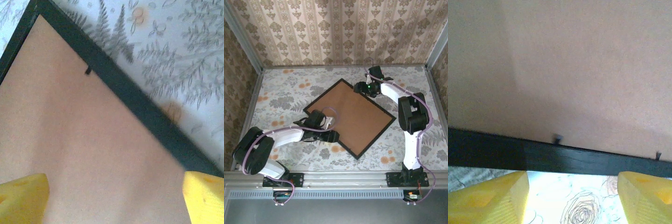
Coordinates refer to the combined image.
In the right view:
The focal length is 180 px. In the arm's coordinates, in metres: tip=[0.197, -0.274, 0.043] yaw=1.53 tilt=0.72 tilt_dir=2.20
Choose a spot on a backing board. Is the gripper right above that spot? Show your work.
Backing board: pixel (567, 70)
Where the gripper would land: (554, 164)
Offset right in the picture ~ 0.011 m
Offset up in the picture ~ 0.061 m
Picture right, in the arm's axes = (cos(yaw), sin(yaw)) = (cos(1.53), sin(1.53)) = (0.041, 0.999)
Picture up, in the arm's axes = (-sin(yaw), cos(yaw)) = (-0.999, 0.041)
Move = offset right * picture right + offset up * picture up = 0.011 * (0.041, 0.999) + 0.061 * (-0.999, 0.041) = (-0.060, 0.013) m
New position = tip + move = (0.197, -0.274) + (-0.060, 0.013) = (0.137, -0.261) m
Distance to move = sqrt((-0.060)**2 + 0.013**2) = 0.061 m
Lined up (within 0.02 m)? 0.061 >= 0.02, so no
